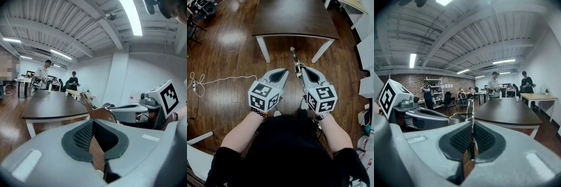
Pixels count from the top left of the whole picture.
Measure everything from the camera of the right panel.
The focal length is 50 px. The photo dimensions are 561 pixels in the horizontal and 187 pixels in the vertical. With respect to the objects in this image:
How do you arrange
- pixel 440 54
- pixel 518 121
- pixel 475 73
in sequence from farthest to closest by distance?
pixel 475 73 > pixel 440 54 > pixel 518 121

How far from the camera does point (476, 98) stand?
5305mm

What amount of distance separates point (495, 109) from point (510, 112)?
0.761 feet

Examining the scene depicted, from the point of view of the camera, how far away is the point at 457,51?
2.33m

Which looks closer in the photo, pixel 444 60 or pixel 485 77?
pixel 444 60

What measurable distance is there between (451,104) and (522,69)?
17.358ft

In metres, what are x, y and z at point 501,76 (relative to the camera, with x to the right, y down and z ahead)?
(3.610, -1.888, 5.073)

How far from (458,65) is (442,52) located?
1.97m

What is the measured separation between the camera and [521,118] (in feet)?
1.23

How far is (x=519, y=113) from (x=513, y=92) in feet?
13.83

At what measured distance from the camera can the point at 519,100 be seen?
0.86 metres

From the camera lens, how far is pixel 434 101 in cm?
241.6

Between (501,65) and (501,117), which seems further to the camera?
(501,65)

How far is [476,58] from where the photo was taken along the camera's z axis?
10.272ft

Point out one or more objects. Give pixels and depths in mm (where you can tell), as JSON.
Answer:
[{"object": "table", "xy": [507, 109], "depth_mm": 639}, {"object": "clip", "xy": [472, 116]}]

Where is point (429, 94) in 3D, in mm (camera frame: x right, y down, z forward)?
(-1670, 54, 2209)

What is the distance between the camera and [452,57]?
287.0 centimetres

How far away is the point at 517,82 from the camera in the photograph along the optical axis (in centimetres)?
414.0
